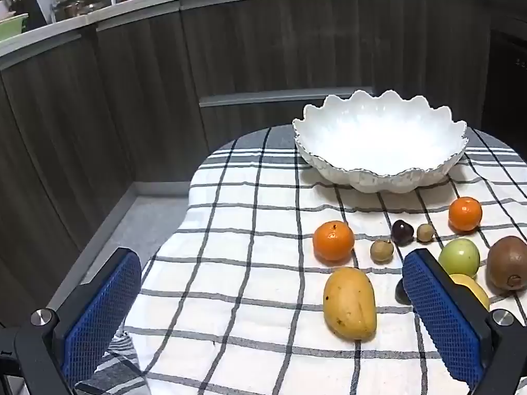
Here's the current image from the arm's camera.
(1) Can you estimate how wide the orange near 334,239 actually is, in cm? Digits only.
Solution: 4.6
(2) I'd like the distance from the camera to the white scalloped bowl. (Unit: cm) Digits only.
Solution: 55.8
(3) If I'm looking through this camera, how far away is the orange near 334,239, in cm? Digits only.
Solution: 33.5
